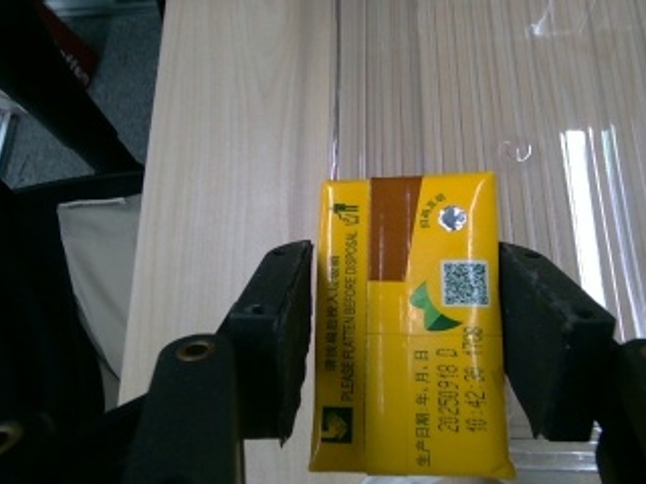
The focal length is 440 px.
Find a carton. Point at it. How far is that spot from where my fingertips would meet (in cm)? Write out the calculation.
Where the fingertips would meet: pixel (391, 267), depth ≈ 11.2 cm
Carton: pixel (408, 303), depth ≈ 7.4 cm
Ahead = object depth - fingertip depth = 7.4 - 11.2 = -3.8 cm
Right of the fingertips ≈ 0.0 cm
Down from the fingertips ≈ 0.4 cm
Straight-line distance = √(ahead² + right² + down²) = √((-3.8)² + 0.0² + 0.4²) = 3.8 cm
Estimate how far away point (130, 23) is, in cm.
110.9
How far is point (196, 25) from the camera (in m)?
0.27
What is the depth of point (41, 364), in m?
0.29
